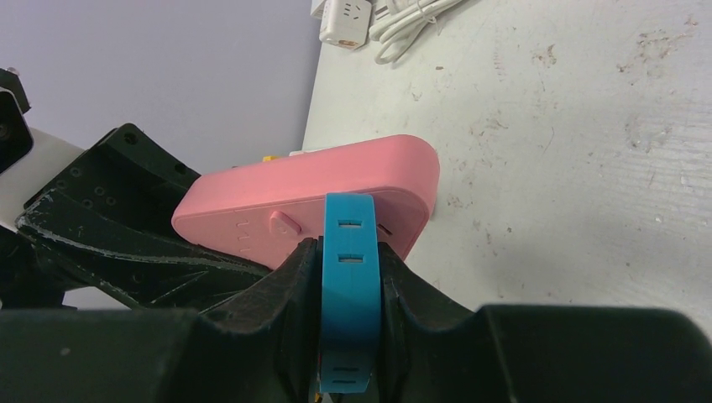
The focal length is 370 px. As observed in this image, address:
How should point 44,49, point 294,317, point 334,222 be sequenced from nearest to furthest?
point 294,317
point 334,222
point 44,49

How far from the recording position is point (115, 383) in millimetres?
29

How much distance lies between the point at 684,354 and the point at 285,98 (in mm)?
740

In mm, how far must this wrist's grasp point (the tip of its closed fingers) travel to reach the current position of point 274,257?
52

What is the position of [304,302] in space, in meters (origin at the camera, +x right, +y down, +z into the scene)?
(-0.013, 0.027, 0.096)

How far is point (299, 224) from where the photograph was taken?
6.28 inches

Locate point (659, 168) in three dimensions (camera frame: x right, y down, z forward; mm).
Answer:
(162, -17, 191)

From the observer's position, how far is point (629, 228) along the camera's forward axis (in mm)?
201

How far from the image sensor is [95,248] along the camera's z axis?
0.178 meters

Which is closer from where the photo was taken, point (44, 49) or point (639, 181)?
point (639, 181)

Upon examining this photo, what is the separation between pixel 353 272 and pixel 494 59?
271 mm

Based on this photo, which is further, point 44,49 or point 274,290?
point 44,49

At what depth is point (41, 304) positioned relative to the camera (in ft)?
0.876

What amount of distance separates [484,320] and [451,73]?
35.3 centimetres

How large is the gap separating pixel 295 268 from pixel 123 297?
152 mm

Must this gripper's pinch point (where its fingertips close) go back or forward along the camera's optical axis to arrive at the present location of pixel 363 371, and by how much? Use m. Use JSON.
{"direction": "back", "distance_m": 0.044}

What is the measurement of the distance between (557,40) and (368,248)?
236mm

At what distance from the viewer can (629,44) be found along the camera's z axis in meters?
0.211

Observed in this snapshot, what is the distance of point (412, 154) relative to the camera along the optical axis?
0.140 m

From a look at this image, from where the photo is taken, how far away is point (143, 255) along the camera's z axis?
18.5 centimetres

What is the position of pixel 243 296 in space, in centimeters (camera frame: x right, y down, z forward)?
(-2.6, 2.3, 8.6)

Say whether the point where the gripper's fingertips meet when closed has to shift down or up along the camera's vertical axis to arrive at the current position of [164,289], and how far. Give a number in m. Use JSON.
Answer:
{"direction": "down", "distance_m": 0.032}

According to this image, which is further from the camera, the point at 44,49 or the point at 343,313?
the point at 44,49

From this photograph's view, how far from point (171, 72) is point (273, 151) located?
225 millimetres

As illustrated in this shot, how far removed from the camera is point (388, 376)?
8.7 cm

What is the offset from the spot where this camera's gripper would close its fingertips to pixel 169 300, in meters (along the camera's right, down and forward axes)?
(-0.103, 0.039, 0.059)

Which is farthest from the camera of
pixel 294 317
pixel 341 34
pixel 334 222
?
pixel 341 34
